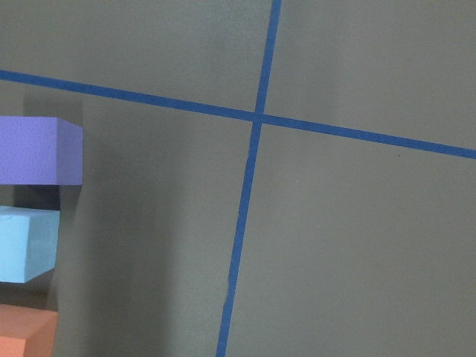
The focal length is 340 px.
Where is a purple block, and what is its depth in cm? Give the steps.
Position in the image: (37, 148)
Edges: (41, 117), (41, 184)
Apparent span = 184 - 117 = 67 px
Real span ~ 6.1 cm
Distance from the camera = focal length * real span / apparent span = 340 * 6.1 / 67 = 31.0 cm
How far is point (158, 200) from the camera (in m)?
0.376
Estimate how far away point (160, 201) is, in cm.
37.6
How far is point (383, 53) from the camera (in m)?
0.393
